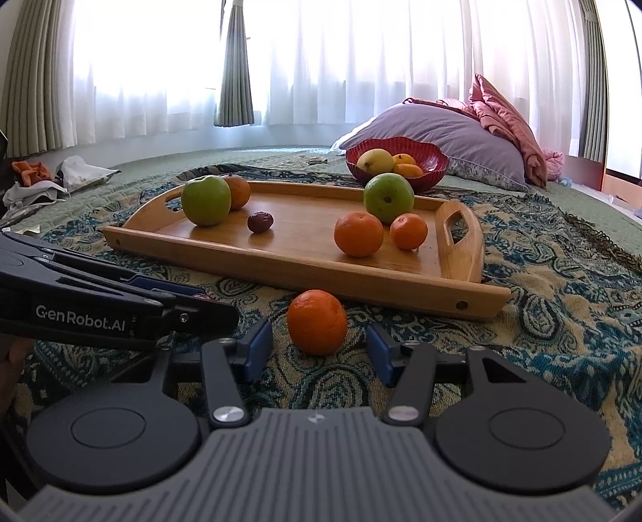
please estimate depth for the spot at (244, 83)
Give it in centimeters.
157
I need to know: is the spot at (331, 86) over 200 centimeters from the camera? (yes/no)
No.
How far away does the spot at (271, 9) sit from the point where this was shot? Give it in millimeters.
1395
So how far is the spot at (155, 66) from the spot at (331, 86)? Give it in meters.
1.00
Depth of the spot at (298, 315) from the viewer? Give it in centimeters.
15
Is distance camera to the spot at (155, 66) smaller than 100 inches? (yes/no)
Yes.
